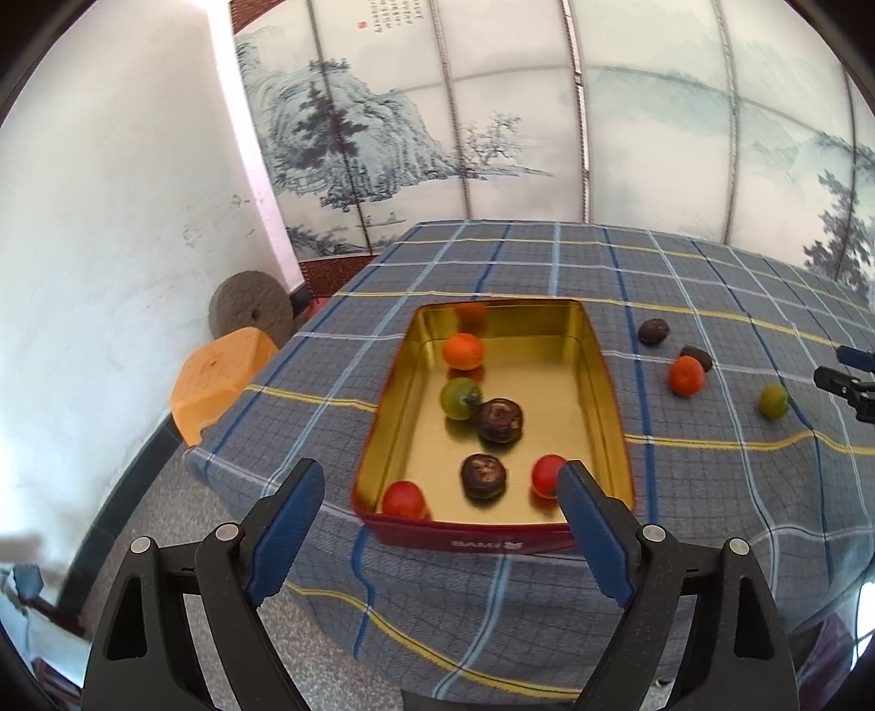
Input: If this photo were flipped left-to-right, on which side would the orange fruit seen at (684,373) appear, right or left?
A) right
B) left
Output: B
Input: Working right-to-left across the frame, which of the red fruit seen at (545,472) and the orange fruit seen at (684,373) gets handled last, the orange fruit seen at (684,373) or the red fruit seen at (545,472)?
A) the orange fruit
B) the red fruit
Output: B
